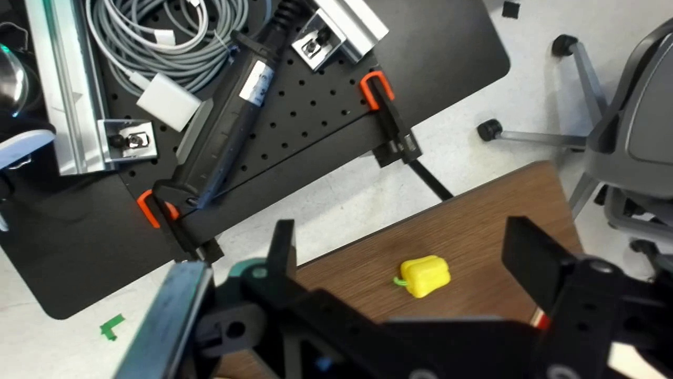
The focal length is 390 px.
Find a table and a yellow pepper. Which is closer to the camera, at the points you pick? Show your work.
Table: at (483, 227), depth ≈ 54.6 cm
Yellow pepper: at (425, 275), depth ≈ 49.4 cm
Comparison: 49.4 < 54.6
Closer: yellow pepper
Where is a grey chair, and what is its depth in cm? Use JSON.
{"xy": [652, 126], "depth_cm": 82.1}
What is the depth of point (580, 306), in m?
0.092
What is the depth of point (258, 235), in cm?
118.0
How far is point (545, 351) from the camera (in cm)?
7.5
